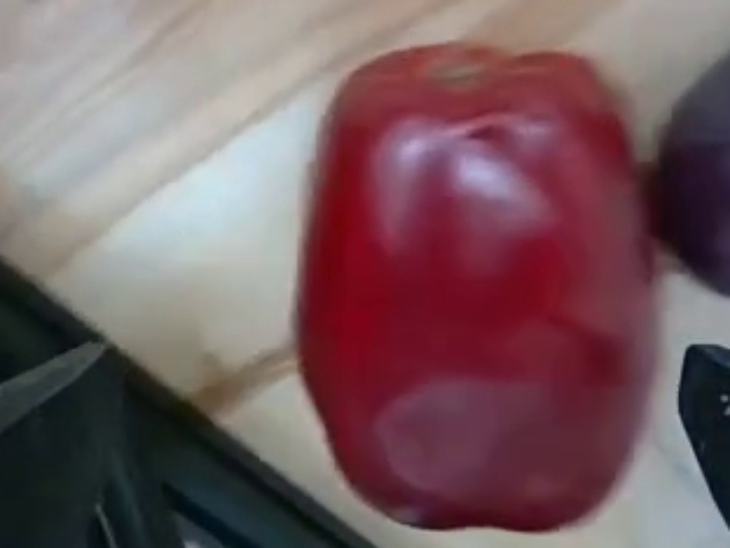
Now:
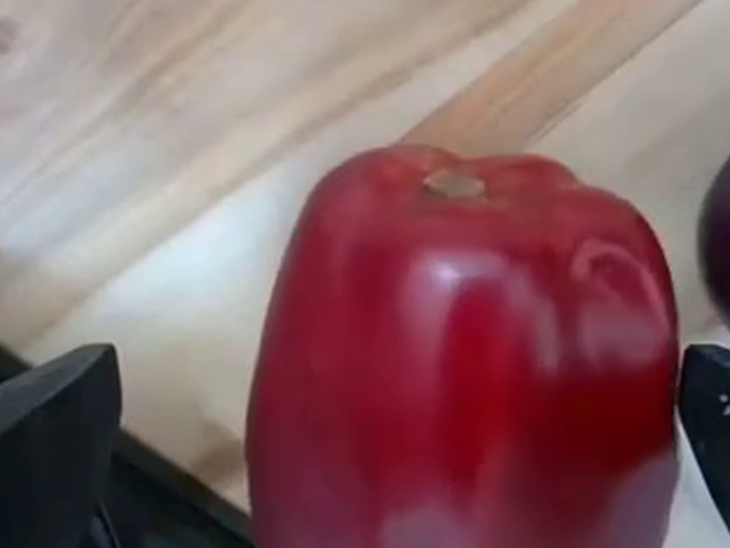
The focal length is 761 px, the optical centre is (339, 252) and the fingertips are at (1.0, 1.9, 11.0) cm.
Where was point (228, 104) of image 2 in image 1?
[239, 52]
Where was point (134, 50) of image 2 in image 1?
[159, 0]
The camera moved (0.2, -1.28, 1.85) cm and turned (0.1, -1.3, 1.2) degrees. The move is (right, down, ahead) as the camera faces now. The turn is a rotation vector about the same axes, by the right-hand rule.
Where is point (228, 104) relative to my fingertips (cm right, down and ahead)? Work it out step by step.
Match in image 1: (239, 52)
Lens distortion: small
Corrected for the turn = (239, 52) rotated by (-0.1, 1.3, -1.2) degrees = (252, 56)
Parallax in y = 56 - 104 = -48 px
Pixels from centre = 56 - 252 = -196 px
Depth = (focal length × move down - pixels from centre × move ahead) / parallax = (761 × (-1.28) - (-196) × 1.85) / (-48) = (-974.08 - (-362.6)) / (-48) = -611.48 / (-48) = 12.7 cm
Right of the camera = (x - centre x) × depth / focal length = (228 - 339) × 12.7 / 761 = -1.9 cm
Down from the camera = (y - centre y) × depth / focal length = (104 - 252) × 12.7 / 761 = -2.5 cm
From the fingertips = (right, down, depth) - fingertips = (-1.9, -2.5, 12.7) - (1.0, 1.9, 11.0) = (-2.9, -4.4, 1.7) cm
Between the fingers? no
